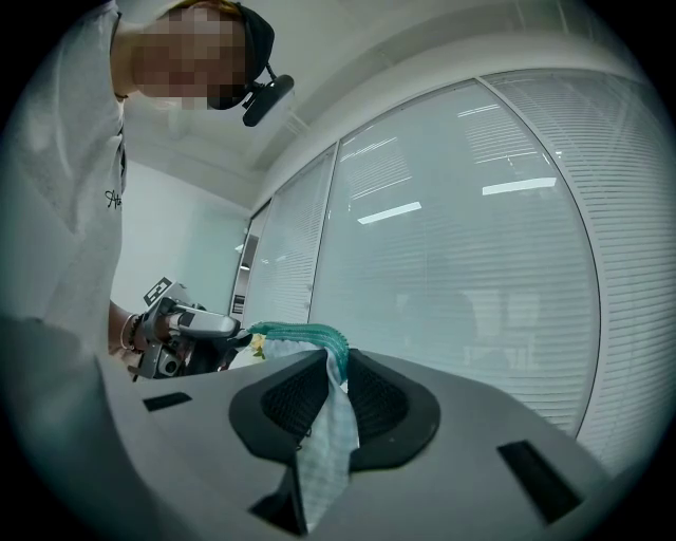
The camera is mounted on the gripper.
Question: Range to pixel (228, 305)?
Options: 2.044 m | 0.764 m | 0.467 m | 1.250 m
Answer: 2.044 m

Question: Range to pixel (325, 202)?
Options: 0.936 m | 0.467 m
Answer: 0.936 m

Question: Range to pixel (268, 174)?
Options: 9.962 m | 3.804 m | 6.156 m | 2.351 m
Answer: 2.351 m

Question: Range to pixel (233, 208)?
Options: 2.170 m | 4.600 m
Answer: 2.170 m

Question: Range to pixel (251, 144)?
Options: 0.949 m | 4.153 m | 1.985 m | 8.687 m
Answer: 1.985 m

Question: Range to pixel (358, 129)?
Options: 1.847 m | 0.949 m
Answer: 0.949 m

